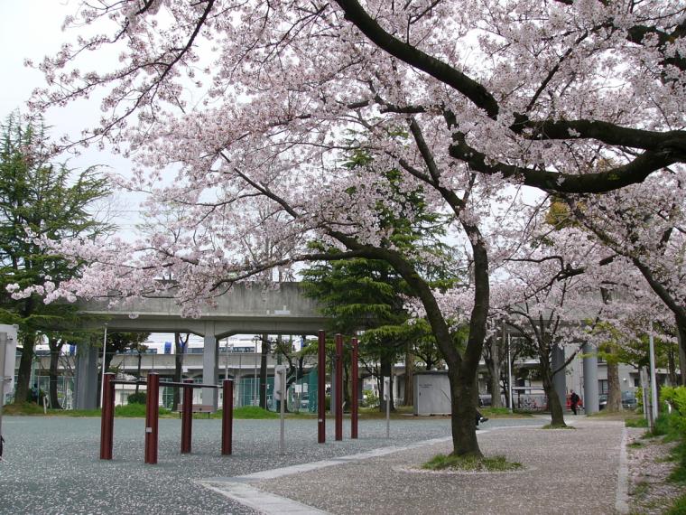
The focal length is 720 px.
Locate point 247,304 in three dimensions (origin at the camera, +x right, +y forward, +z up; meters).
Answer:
(-5.15, 38.72, -2.56)

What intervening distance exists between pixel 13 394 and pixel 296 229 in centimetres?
3245

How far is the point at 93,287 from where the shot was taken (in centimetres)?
1415

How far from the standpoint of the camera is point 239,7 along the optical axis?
27.0 ft

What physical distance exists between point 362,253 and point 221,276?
8.49 ft

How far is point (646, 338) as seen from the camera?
2930 cm

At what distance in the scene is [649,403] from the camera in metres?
18.5

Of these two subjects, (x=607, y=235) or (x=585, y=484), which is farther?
(x=607, y=235)

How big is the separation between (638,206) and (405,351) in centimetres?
2449

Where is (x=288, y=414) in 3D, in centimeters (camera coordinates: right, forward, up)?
(-298, 3909, -856)

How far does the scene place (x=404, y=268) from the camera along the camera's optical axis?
12406mm

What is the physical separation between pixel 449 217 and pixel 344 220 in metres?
2.08

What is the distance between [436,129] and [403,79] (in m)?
1.70

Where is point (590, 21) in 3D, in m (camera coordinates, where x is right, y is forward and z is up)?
(2.63, 7.60, 2.51)

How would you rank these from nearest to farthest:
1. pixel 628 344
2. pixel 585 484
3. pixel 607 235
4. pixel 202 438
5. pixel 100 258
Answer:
pixel 585 484 → pixel 607 235 → pixel 100 258 → pixel 202 438 → pixel 628 344

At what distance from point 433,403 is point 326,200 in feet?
77.6

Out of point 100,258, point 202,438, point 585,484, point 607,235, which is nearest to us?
point 585,484

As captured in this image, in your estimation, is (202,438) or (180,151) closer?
(180,151)

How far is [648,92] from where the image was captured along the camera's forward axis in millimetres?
8625

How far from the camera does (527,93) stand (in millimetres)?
9062

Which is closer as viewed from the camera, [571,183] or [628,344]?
[571,183]

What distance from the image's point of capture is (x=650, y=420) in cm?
1864

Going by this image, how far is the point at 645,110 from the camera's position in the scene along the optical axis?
39.1ft
